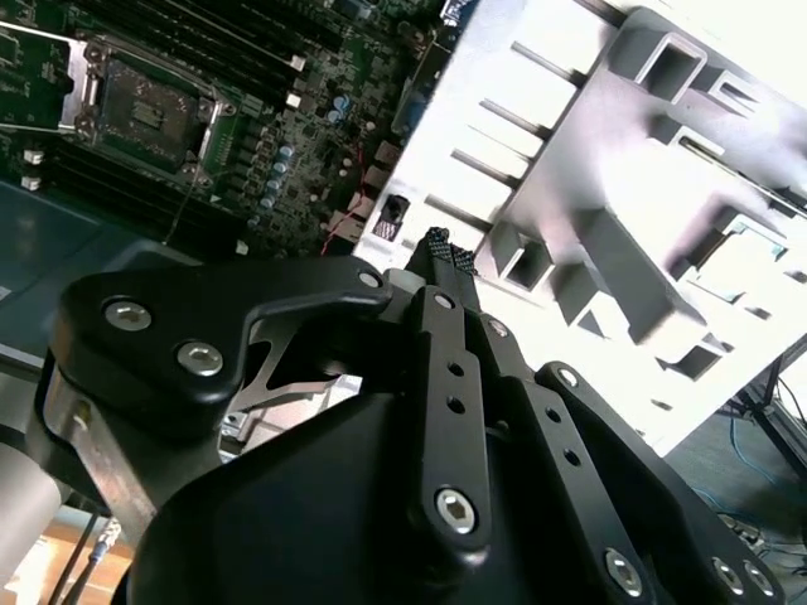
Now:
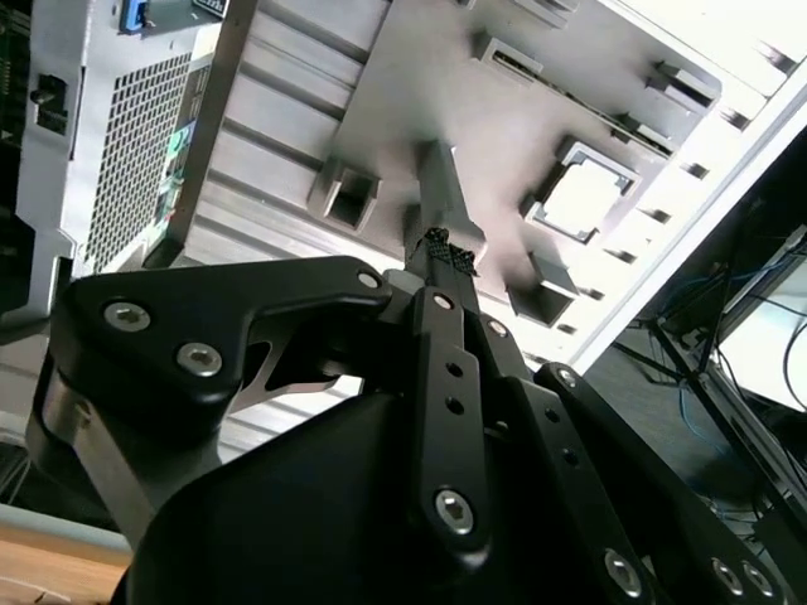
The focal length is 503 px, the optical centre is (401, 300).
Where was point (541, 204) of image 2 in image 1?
[696, 268]
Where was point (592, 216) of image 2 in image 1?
[743, 279]
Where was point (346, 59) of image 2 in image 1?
[529, 136]
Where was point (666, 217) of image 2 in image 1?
[804, 277]
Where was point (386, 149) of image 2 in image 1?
[554, 215]
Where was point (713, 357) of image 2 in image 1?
[774, 389]
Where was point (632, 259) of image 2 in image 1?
[767, 316]
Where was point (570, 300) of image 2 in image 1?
[718, 357]
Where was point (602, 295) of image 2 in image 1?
[732, 348]
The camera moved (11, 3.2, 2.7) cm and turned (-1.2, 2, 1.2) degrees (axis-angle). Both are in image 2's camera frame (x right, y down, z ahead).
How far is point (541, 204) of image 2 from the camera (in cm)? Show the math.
Same point in image 1: (696, 268)
Lens distortion: small
Without the rotation = (696, 268) rotated by (1.2, -2, -1.2) degrees = (673, 252)
Disparity in x = 673 - 541 = 132 px
Pixels from centre = 673 - 401 = 272 px
Depth = (focal length · move right - pixels from centre · move ahead) / disparity = (503 · 11 - 272 · 2.7) / 132 = (5533 - 734.4) / 132 = 4798.6 / 132 = 36.4 cm
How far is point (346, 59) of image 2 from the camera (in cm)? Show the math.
Same point in image 1: (529, 136)
Lens distortion: small
Without the rotation = (529, 136) rotated by (1.2, -2, -1.2) degrees = (508, 123)
Disparity in x = 508 - 346 = 162 px
Pixels from centre = 508 - 401 = 107 px
Depth = (focal length · move right - pixels from centre · move ahead) / disparity = (503 · 11 - 107 · 2.7) / 162 = (5533 - 288.9) / 162 = 5244.1 / 162 = 32.4 cm
